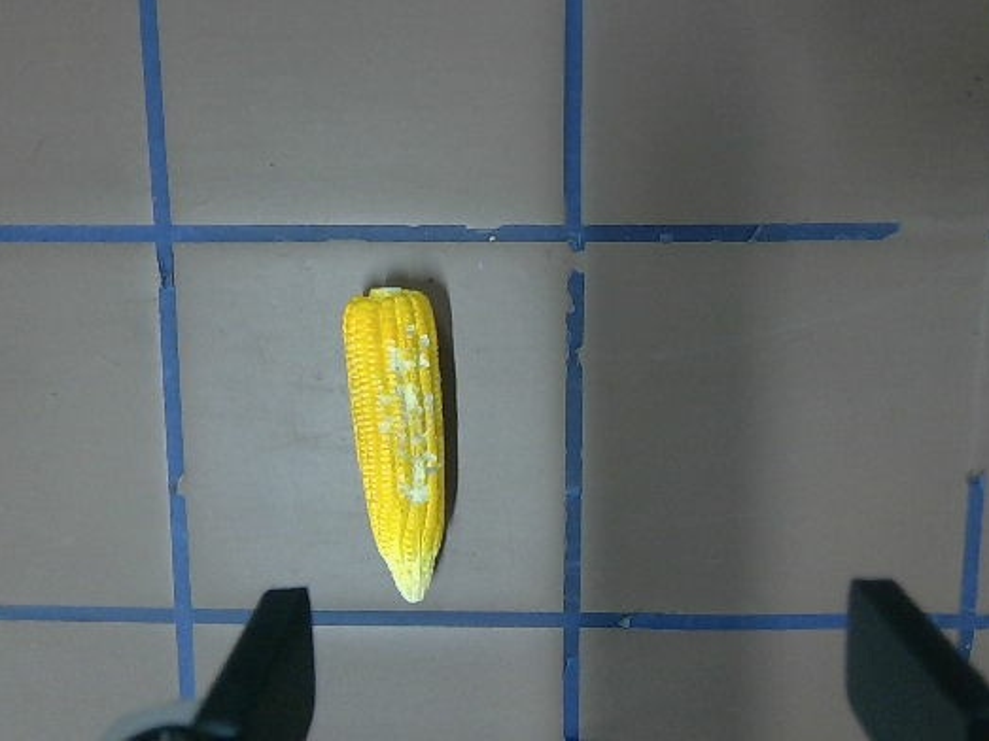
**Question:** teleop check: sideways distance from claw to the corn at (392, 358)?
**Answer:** Roughly 7.5cm to the left.

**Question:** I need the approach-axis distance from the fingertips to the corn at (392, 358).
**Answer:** That'd be 30.9cm.

